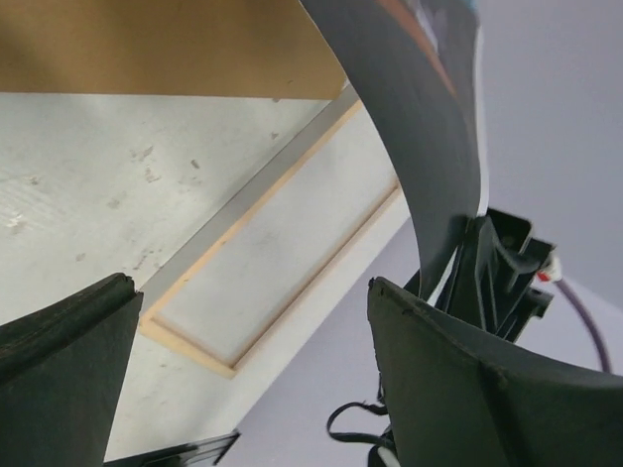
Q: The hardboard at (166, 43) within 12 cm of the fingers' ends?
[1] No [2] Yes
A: 1
